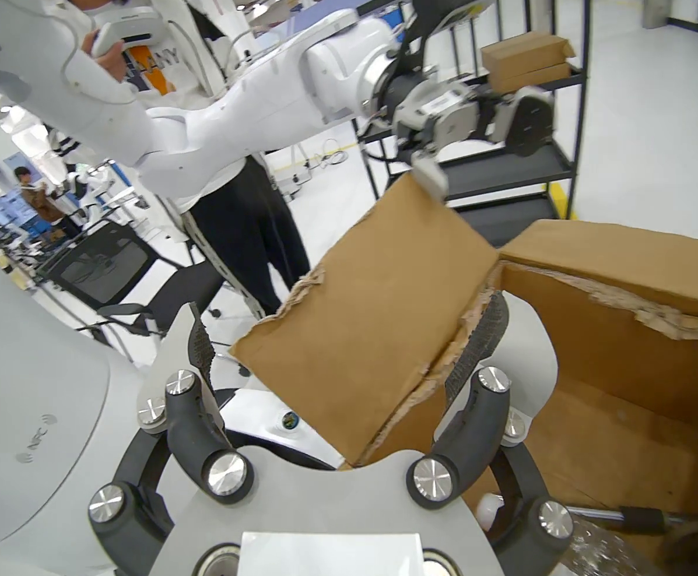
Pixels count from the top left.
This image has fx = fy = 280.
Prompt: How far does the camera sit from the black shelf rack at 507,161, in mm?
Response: Roughly 1178 millimeters from the viewpoint.

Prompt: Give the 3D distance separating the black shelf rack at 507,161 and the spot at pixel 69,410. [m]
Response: About 1.465 meters, straight-line.

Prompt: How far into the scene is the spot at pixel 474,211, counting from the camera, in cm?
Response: Roughly 145.6 centimeters from the viewpoint.

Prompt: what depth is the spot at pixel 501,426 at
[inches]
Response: Close to 2.8 inches.

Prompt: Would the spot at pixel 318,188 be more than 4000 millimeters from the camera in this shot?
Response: Nope

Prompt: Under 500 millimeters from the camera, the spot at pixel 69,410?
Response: Yep

